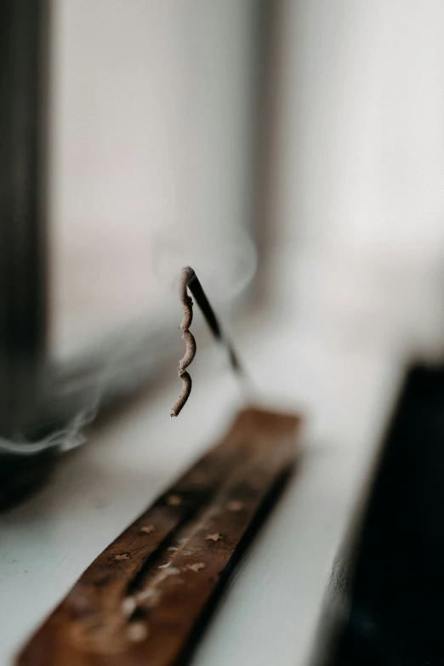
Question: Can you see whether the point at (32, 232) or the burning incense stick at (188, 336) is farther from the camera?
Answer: the point at (32, 232)

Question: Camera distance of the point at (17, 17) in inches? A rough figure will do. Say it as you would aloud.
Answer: eleven inches

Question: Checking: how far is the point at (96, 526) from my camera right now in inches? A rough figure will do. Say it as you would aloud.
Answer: ten inches

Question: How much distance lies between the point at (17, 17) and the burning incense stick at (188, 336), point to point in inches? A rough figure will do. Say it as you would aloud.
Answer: five inches

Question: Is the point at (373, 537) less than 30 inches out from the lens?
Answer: yes

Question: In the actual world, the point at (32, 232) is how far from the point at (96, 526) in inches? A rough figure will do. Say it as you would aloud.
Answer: four inches

